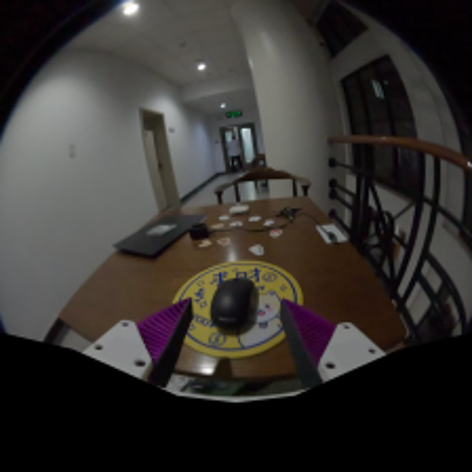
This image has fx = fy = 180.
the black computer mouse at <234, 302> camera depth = 24 centimeters
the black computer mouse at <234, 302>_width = 6 centimeters
